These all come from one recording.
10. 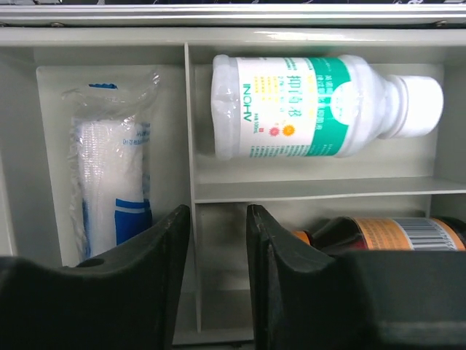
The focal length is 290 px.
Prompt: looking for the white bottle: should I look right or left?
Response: right

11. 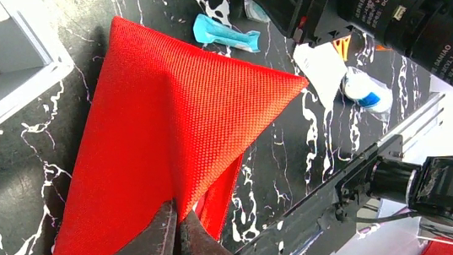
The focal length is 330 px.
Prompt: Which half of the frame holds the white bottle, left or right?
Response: right

